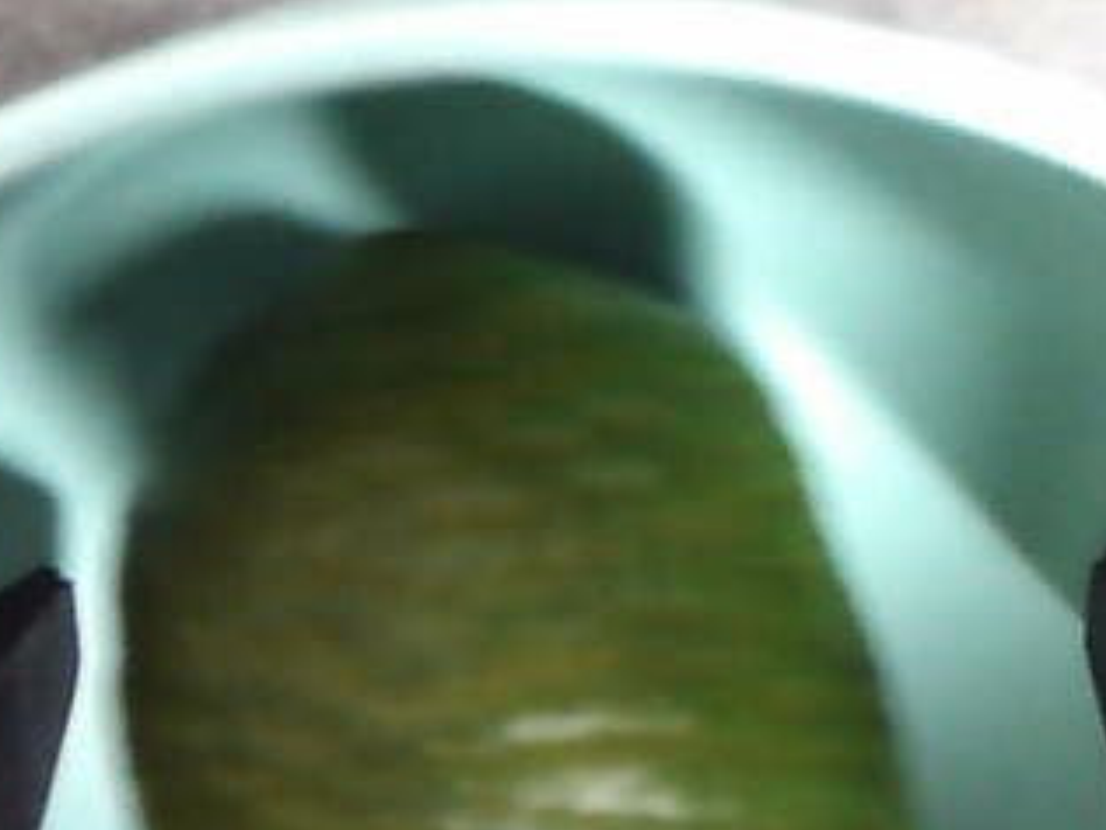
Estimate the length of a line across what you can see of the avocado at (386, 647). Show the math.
Real span ≈ 4.9 cm
Edge pixels: (127, 647), (866, 647)
Apparent span = 866 − 127 = 739 px
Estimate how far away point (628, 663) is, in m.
0.10
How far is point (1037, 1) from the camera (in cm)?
13.4
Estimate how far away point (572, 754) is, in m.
0.09
